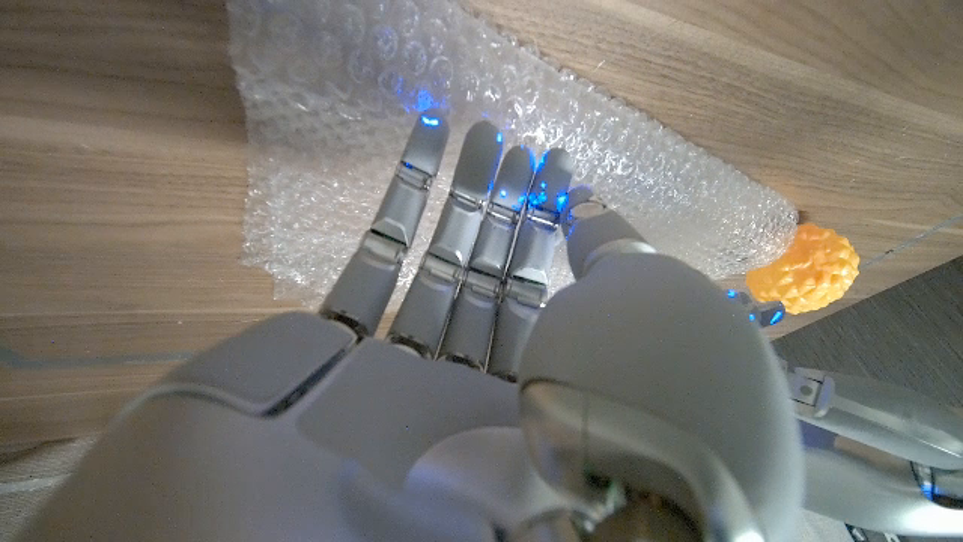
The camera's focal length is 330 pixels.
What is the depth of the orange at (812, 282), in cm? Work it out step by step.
True size ≈ 6.7 cm
Opposite edges: (785, 252), (831, 302)
Apparent size = √((831 - 785)² + (302 - 252)²) = 68 px
Distance = focal length × true size / apparent size = 330 × 6.7 / 68 = 32.5 cm
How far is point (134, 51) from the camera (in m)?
0.141
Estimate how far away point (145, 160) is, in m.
0.178
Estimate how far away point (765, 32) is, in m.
0.188
